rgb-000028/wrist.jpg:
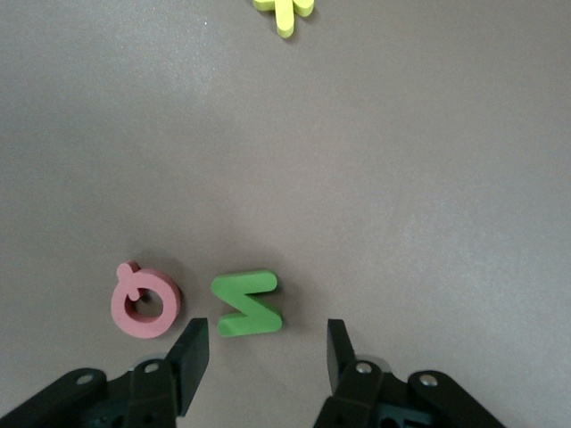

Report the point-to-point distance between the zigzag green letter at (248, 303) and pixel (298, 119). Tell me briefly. I get 9.2 centimetres.
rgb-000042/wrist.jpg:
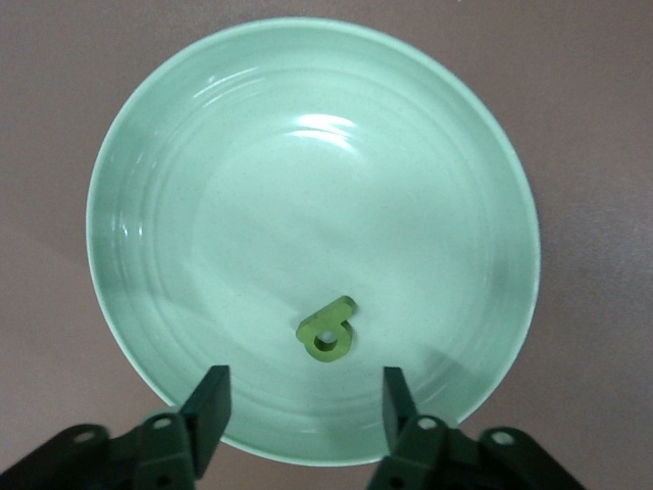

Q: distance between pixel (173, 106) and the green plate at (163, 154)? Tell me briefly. Roughly 2.3 centimetres.
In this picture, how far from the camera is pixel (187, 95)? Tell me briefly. Roughly 16.8 centimetres.
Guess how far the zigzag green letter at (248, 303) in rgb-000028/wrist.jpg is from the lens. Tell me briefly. I'd estimate 16.5 centimetres.
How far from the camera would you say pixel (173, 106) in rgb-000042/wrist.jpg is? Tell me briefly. Estimated at 17.0 centimetres.
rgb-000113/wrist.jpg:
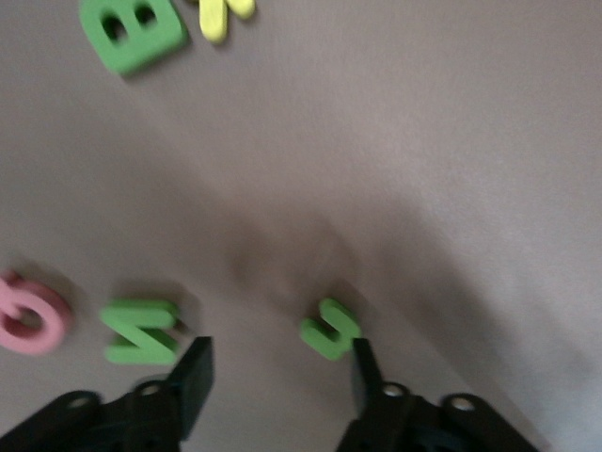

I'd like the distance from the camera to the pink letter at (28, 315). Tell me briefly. Somewhere near 16.4 centimetres.
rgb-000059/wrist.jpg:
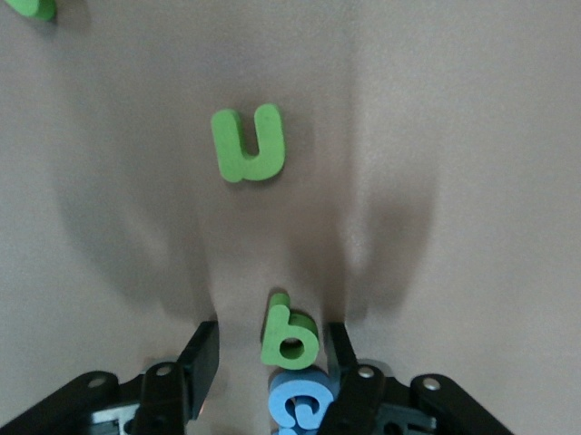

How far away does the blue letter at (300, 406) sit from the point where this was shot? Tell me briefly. Looks like 16.0 centimetres.
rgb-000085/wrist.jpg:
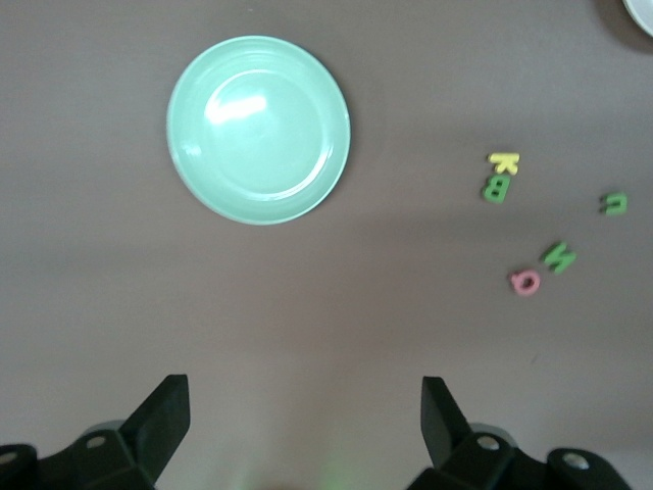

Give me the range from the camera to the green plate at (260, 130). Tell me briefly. Somewhere near 45.1 centimetres.
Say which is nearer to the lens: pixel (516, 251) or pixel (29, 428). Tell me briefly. Pixel (516, 251) sits closer.
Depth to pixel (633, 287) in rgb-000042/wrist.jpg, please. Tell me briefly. The camera is 17.3 centimetres from pixel (633, 287) in rgb-000042/wrist.jpg.
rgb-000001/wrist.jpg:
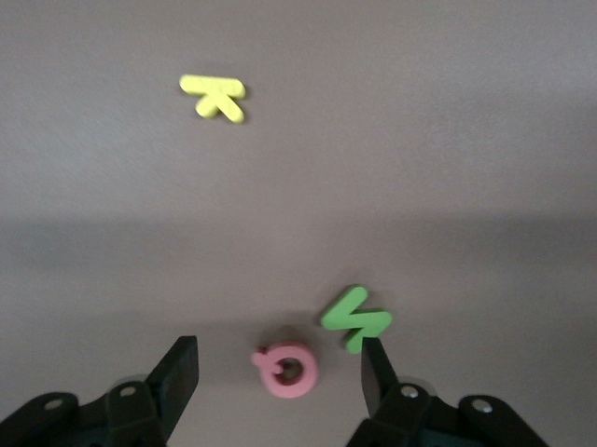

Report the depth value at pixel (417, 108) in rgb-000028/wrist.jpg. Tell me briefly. About 16.8 centimetres.
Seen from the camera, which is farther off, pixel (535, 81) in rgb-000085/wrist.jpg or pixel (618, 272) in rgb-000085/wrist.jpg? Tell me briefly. Pixel (618, 272) in rgb-000085/wrist.jpg lies farther out.
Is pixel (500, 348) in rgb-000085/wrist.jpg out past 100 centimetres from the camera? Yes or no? no
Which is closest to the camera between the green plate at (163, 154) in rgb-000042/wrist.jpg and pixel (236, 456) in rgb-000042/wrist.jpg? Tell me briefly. Closer: the green plate at (163, 154) in rgb-000042/wrist.jpg
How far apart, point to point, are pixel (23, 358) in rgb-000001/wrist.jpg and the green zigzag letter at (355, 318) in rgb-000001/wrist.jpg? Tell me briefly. Just about 20.2 centimetres.
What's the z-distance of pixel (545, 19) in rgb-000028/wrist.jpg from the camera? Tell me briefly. About 16.5 centimetres.
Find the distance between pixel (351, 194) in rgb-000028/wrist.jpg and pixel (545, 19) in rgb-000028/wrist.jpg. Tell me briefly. Just about 12.5 centimetres.
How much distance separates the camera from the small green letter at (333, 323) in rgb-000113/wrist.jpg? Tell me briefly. It's 16.7 centimetres away.
